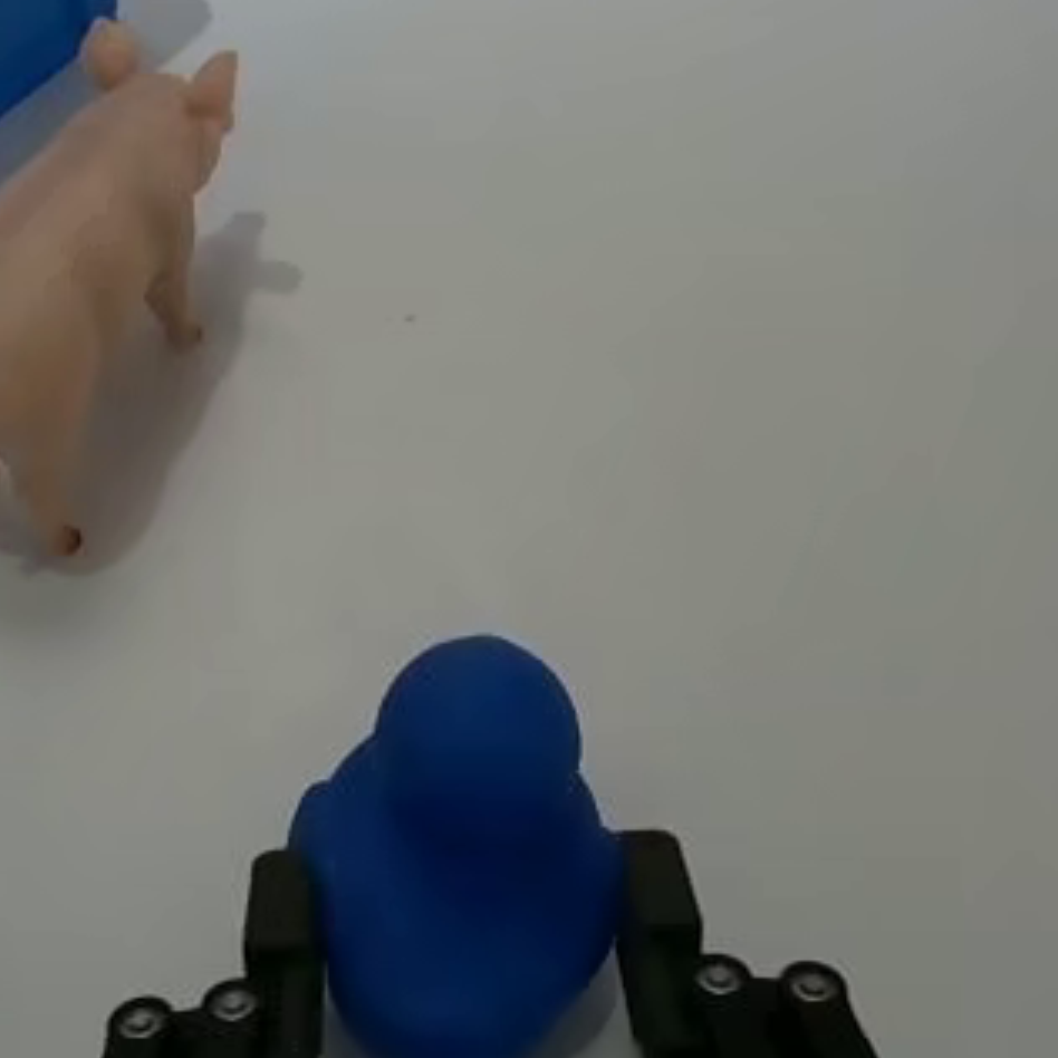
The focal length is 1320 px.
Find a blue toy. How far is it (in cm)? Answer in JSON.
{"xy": [453, 842], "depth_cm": 14.9}
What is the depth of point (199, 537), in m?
0.226
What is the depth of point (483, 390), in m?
0.248
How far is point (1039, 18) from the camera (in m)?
0.323
